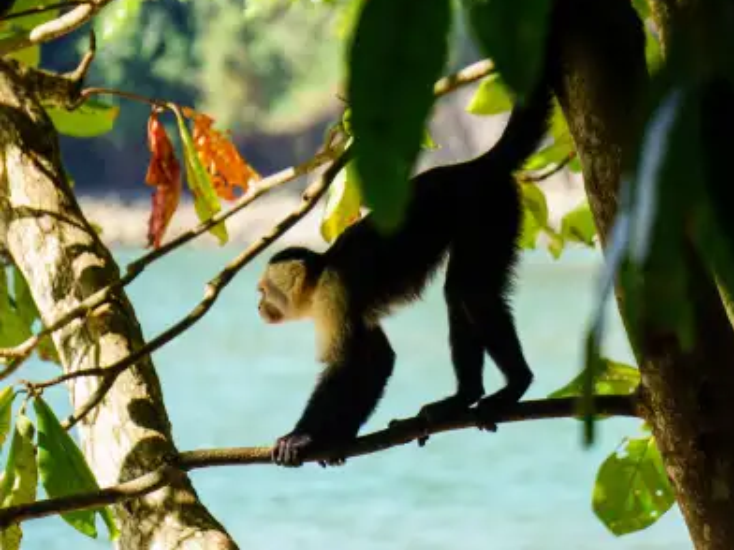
Estimate depth: the monkey near (403, 275).
a. 1.30 m
b. 2.14 m
b
